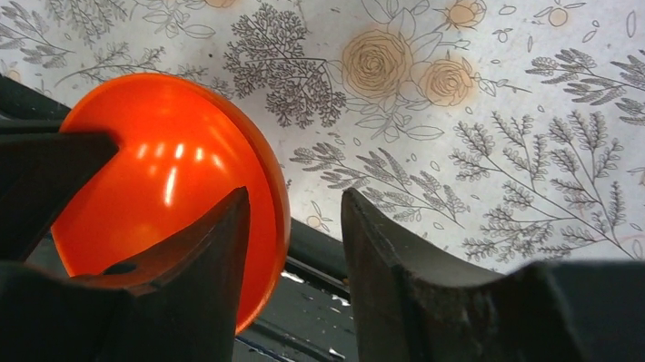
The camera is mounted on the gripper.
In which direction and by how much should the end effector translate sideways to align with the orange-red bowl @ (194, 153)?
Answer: Left by 0.044 metres.
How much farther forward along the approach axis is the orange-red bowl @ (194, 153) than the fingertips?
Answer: 0.028 metres.
